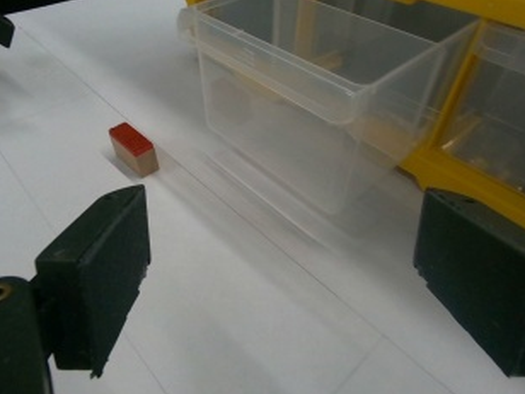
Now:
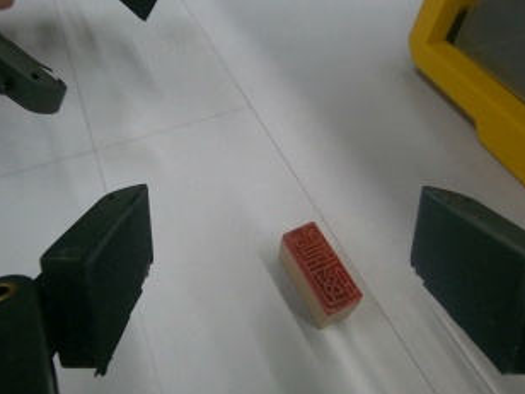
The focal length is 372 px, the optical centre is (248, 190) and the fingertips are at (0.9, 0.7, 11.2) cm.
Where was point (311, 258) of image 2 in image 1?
[124, 135]
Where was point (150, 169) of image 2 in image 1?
[30, 132]
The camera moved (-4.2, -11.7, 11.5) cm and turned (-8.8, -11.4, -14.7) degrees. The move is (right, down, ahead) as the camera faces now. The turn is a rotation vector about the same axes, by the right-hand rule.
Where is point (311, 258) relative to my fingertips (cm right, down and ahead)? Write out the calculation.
In image 1: (124, 135)
Lens distortion: small
With the camera's turn undone = (124, 135) rotated by (8.8, 11.4, 14.7) degrees = (223, 58)
Disparity in y = 58 - 258 = -200 px
Pixels from centre = 58 - 190 = -132 px
Depth = (focal length × move down - pixels from centre × move ahead) / disparity = (372 × (-11.7) - (-132) × 11.5) / (-200) = (-4352.4 - (-1518)) / (-200) = -2834.4 / (-200) = 14.2 cm
Right of the camera = (x - centre x) × depth / focal length = (311 - 248) × 14.2 / 372 = 2.4 cm
Down from the camera = (y - centre y) × depth / focal length = (258 - 190) × 14.2 / 372 = 2.6 cm
From the fingertips = (right, down, depth) - fingertips = (2.4, 2.6, 14.2) - (0.9, 0.7, 11.2) = (1.5, 1.9, 3.0) cm
Between the fingers? no
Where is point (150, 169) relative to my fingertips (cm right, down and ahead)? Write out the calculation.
In image 1: (30, 132)
Lens distortion: small
With the camera's turn undone = (30, 132) rotated by (8.8, 11.4, 14.7) degrees = (140, 37)
Disparity in y = 37 - 169 = -132 px
Pixels from centre = 37 - 190 = -153 px
Depth = (focal length × move down - pixels from centre × move ahead) / disparity = (372 × (-11.7) - (-153) × 11.5) / (-132) = (-4352.4 - (-1759.5)) / (-132) = -2592.9 / (-132) = 19.6 cm
Right of the camera = (x - centre x) × depth / focal length = (150 - 248) × 19.6 / 372 = -5.2 cm
Down from the camera = (y - centre y) × depth / focal length = (169 - 190) × 19.6 / 372 = -1.1 cm
From the fingertips = (right, down, depth) - fingertips = (-5.2, -1.1, 19.6) - (0.9, 0.7, 11.2) = (-6.1, -1.8, 8.4) cm
Between the fingers? no
